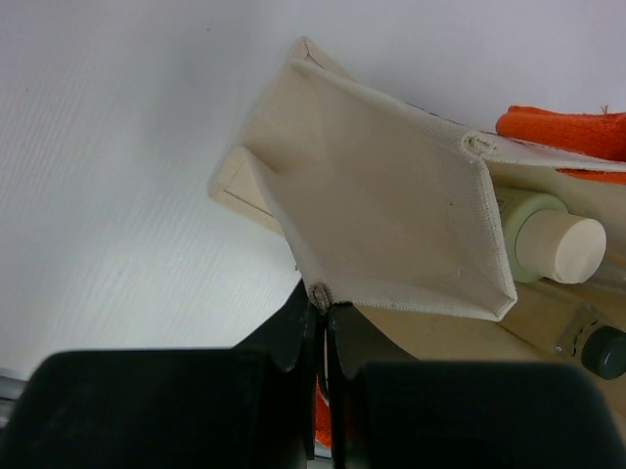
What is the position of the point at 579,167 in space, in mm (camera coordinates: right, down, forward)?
(74, -19, 107)

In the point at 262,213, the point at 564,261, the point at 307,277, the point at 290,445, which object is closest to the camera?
the point at 290,445

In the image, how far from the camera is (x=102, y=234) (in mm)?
292

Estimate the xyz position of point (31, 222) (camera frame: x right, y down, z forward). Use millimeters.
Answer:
(-208, -9, 274)

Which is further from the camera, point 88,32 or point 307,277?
point 88,32

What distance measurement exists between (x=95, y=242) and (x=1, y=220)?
0.199 feet

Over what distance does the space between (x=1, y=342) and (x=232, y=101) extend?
25.5 centimetres

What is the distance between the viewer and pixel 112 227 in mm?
294

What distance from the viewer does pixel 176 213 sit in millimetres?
307

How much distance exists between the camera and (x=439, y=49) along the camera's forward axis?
0.350 meters

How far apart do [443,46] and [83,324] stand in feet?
1.297

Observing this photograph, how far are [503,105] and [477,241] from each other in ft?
1.107

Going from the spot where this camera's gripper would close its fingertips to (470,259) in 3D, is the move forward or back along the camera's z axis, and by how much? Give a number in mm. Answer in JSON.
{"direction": "back", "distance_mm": 27}

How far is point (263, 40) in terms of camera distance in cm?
29.8

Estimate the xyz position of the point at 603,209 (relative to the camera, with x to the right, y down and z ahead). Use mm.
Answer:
(193, -17, 256)

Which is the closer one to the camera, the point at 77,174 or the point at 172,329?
the point at 77,174

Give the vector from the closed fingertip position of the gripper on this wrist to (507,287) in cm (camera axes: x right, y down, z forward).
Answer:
(5.6, -0.3, -3.4)

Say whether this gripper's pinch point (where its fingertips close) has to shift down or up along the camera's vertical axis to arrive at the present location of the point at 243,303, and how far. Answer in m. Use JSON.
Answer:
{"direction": "down", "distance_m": 0.043}

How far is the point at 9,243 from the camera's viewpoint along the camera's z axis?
27.3cm

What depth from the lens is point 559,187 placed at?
26.9 cm

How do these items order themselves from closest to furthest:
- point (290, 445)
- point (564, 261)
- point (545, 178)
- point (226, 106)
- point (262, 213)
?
point (290, 445) < point (564, 261) < point (545, 178) < point (226, 106) < point (262, 213)

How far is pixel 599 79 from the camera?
42.6cm

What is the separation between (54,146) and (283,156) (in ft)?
0.542

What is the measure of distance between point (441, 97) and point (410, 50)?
0.054 meters

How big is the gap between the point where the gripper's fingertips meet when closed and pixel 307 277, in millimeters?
31

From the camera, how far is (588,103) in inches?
16.89
